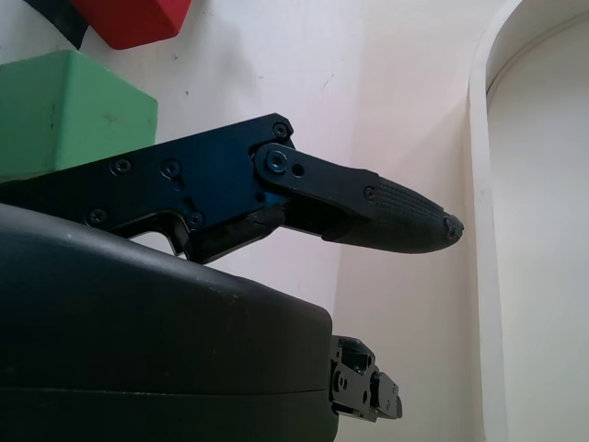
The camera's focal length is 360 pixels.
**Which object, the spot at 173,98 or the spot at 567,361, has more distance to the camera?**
The spot at 567,361

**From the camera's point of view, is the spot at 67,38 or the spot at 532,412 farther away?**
The spot at 532,412

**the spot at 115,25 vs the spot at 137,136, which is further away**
The spot at 115,25

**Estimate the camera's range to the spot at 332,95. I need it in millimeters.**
636 millimetres

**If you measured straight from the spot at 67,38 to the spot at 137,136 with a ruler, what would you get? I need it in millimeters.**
72 millimetres

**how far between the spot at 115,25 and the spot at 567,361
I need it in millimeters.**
868 millimetres

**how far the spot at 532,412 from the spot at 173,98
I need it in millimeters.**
809 millimetres

